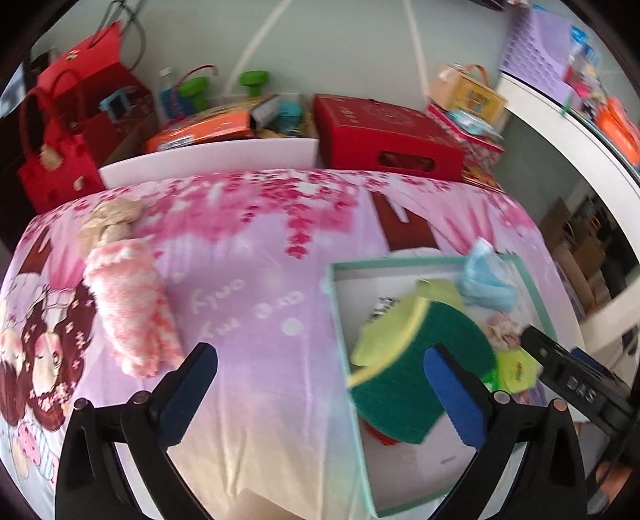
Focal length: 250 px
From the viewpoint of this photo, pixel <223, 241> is 26.3 centimetres away.
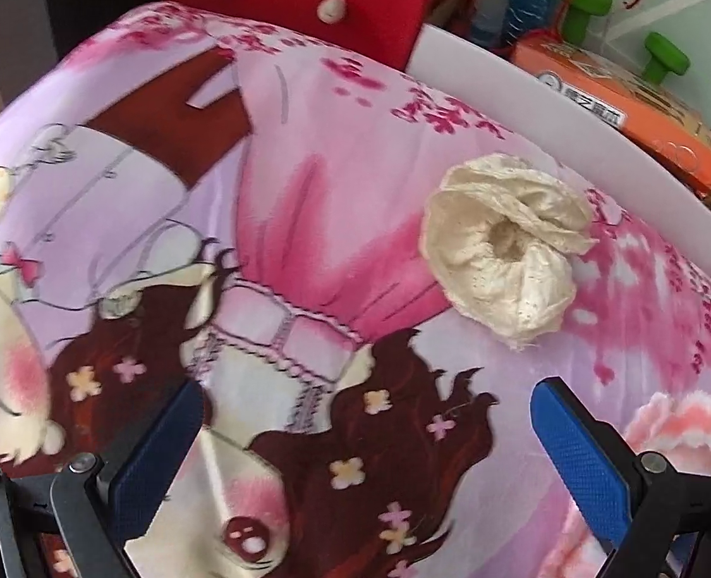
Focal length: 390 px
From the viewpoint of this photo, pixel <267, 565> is 11.3 centimetres away.
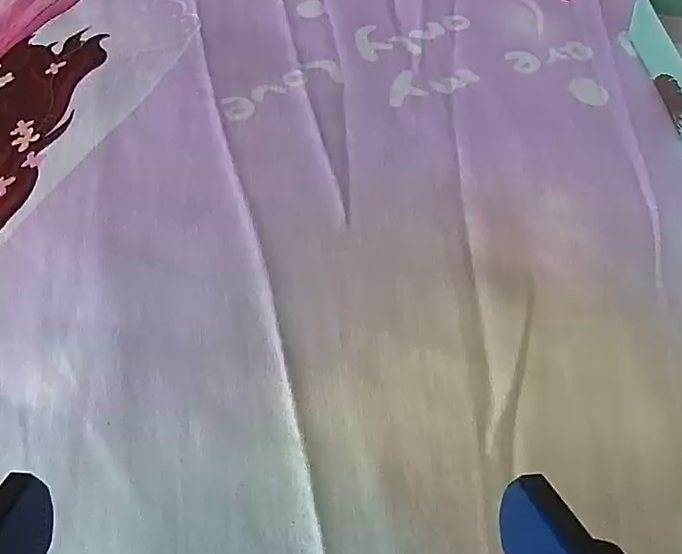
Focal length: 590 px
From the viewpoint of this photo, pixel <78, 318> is 17.5 centimetres away.
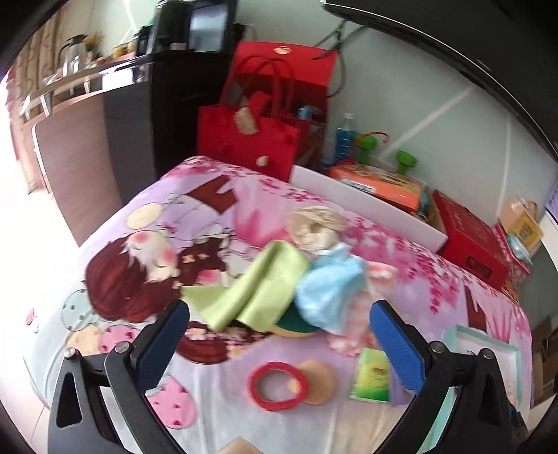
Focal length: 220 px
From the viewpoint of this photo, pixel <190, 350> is 19.5 centimetres away.
